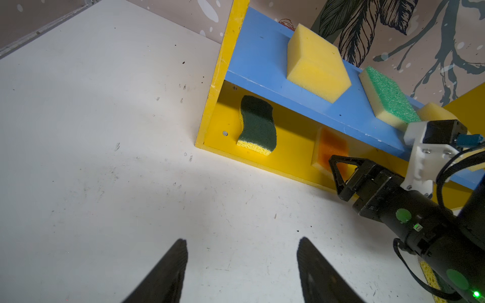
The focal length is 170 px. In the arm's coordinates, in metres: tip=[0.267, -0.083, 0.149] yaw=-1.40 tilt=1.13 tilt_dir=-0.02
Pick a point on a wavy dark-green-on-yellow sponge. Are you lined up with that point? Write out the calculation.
Wavy dark-green-on-yellow sponge: at (256, 139)
Spot straight below the gripper: (195, 266)
Gap right in the image ≈ 0.072 m
Gap up in the image ≈ 0.169 m
Image right, in the arm's axes = (cos(yaw), sin(yaw)) = (cos(-1.40), sin(-1.40)) = (0.170, -0.985)
Image up, in the arm's axes = (-sin(yaw), cos(yaw)) = (0.985, 0.170)
Move = gap right · image right + gap up · image up = 0.072 · (0.170, -0.985) + 0.169 · (0.985, 0.170) = (0.179, -0.042) m
Target = tip + move = (0.267, -0.083) + (0.179, -0.042) = (0.446, -0.125) m
Distance to move = √(0.179² + (-0.042)²) = 0.184 m
Lined up (within 0.02 m)? 0.184 ≥ 0.02, so no
